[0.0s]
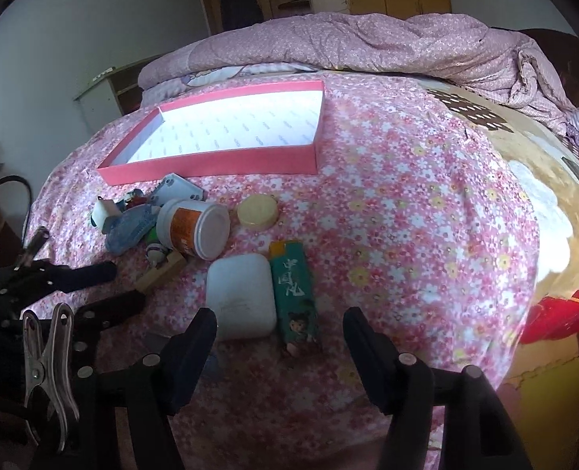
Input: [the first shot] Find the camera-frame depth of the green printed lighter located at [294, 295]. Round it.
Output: 14 cm
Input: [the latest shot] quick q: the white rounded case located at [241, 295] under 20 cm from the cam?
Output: Yes
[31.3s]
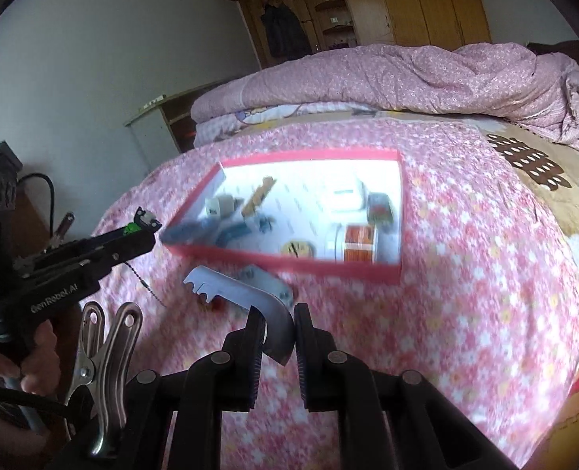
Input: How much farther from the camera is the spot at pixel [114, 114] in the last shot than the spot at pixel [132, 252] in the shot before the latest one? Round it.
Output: 101 cm
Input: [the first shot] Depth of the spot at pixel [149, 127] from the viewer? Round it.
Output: 33 cm
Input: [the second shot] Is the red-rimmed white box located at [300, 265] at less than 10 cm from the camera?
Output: No
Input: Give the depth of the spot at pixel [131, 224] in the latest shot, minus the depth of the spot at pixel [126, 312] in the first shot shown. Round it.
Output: 4 cm
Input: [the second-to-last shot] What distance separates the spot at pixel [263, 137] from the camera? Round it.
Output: 26 cm
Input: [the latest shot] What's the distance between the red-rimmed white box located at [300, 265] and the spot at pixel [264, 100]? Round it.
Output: 75 cm
